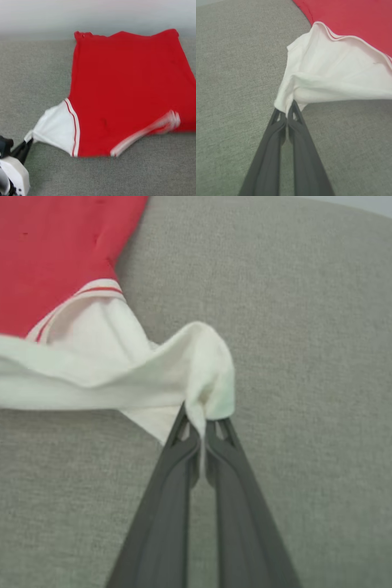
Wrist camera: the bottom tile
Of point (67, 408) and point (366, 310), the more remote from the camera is point (366, 310).
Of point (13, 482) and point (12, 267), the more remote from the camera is point (12, 267).
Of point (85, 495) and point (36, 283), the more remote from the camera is point (36, 283).
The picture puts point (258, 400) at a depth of 17 cm.
